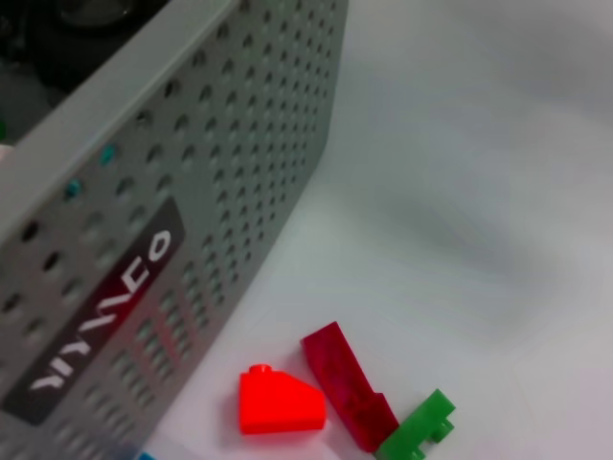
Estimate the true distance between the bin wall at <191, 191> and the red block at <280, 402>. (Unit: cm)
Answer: Approximately 10.1 cm
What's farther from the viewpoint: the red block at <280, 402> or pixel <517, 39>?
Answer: Pixel <517, 39>
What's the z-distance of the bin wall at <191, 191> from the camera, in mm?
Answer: Approximately 147 mm
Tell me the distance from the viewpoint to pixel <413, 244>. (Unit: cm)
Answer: Approximately 26.5 cm
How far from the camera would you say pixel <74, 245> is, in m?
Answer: Approximately 0.111 m
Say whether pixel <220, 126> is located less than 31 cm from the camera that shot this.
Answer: Yes
